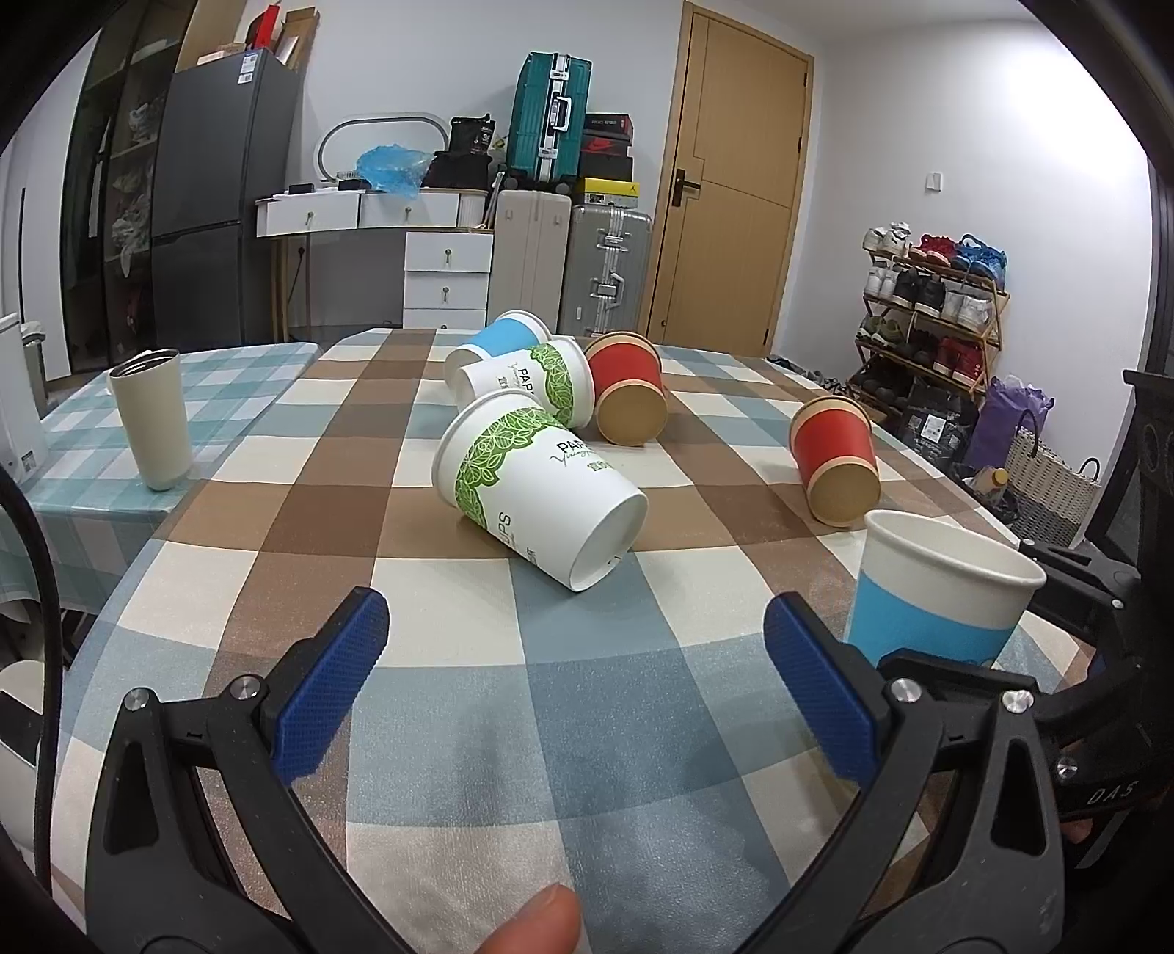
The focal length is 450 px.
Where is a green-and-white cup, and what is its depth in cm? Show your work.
Location: (519, 475)
Endpoints: (500, 538), (577, 437)
Size in pixels = sqrt((577 - 500)^2 + (538 - 437)^2) = 127 px
True size ≈ 6.6 cm
Depth = focal length * true size / size in pixels = 450 * 6.6 / 127 = 23.4 cm
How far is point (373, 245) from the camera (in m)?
1.958
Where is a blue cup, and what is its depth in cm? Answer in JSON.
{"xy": [519, 329], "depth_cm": 43.9}
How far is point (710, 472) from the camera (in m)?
0.394
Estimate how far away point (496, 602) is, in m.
0.222
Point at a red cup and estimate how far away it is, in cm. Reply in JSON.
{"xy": [829, 442], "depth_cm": 31.8}
